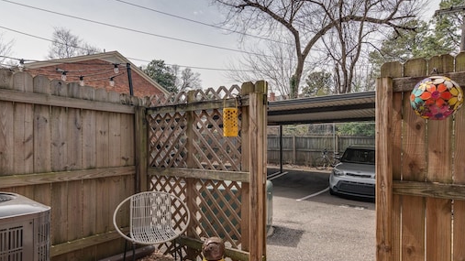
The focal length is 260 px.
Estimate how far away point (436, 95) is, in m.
1.597
